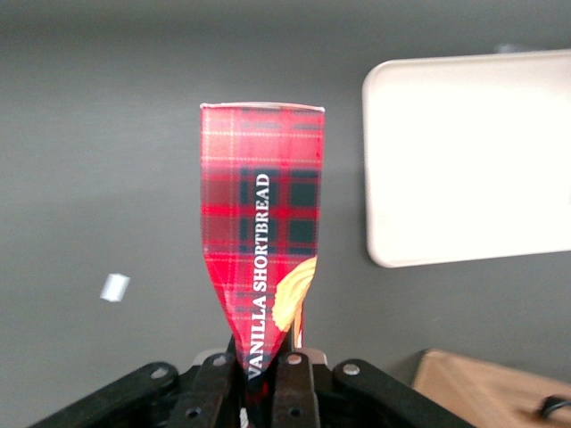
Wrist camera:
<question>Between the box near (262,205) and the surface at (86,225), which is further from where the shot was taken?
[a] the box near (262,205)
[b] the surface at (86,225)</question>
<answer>[b] the surface at (86,225)</answer>
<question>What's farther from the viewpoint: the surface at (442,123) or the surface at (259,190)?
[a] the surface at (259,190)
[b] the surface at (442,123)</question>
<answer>[b] the surface at (442,123)</answer>
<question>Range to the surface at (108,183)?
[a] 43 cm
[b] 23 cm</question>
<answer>[a] 43 cm</answer>
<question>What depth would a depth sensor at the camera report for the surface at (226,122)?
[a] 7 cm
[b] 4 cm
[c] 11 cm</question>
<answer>[c] 11 cm</answer>
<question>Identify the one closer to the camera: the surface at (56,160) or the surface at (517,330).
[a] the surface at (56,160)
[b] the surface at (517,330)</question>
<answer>[a] the surface at (56,160)</answer>
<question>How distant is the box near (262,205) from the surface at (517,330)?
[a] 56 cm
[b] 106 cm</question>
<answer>[a] 56 cm</answer>
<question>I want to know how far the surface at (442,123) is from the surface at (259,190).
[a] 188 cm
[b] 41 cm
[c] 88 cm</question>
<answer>[b] 41 cm</answer>
